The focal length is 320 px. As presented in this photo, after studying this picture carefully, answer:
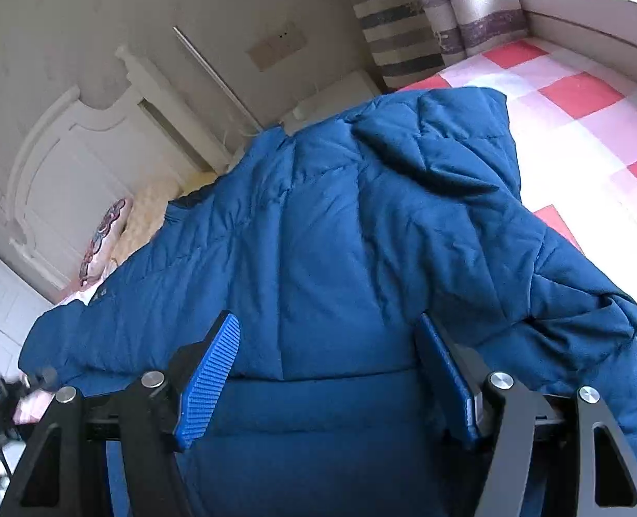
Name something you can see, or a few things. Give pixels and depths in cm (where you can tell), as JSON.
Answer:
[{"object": "jacket", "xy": [352, 231]}, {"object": "sleeve", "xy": [601, 340]}, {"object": "white headboard", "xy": [82, 169], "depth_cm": 101.8}, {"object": "white nightstand", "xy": [342, 97], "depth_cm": 78.0}]

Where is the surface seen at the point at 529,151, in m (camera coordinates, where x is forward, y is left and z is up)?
(0.160, -0.132, 0.065)

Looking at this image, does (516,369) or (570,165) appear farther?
(570,165)

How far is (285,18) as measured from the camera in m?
0.753

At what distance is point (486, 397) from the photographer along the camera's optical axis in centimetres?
7.0

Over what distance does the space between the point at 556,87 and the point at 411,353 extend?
0.231 metres

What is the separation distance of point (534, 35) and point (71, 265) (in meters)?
2.021

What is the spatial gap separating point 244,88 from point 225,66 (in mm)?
101

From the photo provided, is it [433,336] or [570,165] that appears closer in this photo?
[433,336]

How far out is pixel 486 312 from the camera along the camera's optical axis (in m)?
0.106

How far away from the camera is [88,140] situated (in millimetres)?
936

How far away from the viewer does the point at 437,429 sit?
0.306 feet

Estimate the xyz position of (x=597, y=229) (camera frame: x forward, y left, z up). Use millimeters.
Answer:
(113, -138, 11)

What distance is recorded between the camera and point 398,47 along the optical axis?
1.814ft

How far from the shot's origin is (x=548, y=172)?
145mm

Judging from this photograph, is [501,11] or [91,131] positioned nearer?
[501,11]

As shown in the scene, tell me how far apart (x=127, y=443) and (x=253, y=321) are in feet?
0.363

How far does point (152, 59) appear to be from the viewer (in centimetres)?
79.8
